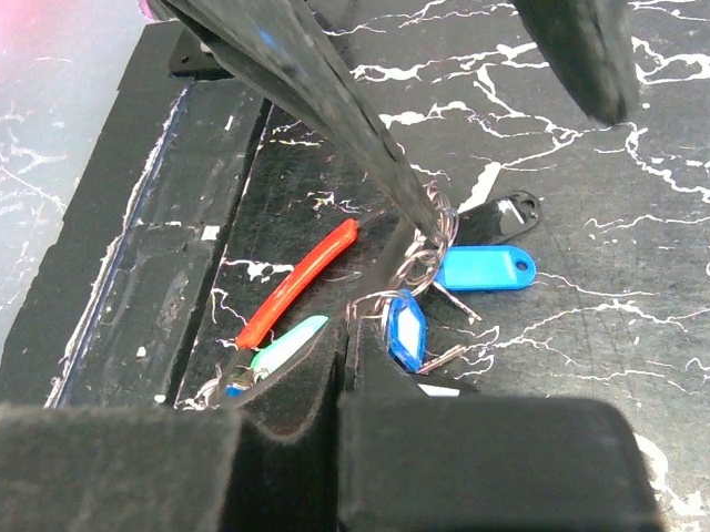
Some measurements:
Judging from the image, how far is point (166,108) from point (156,27), in centimeters? Answer: 9.1
How much distance separates the camera from point (156,27), in centimeters? Answer: 37.3
I'm trying to figure out how much farther back point (166,108) is than point (588,134). Any idea, in centimeters? Answer: 9.9
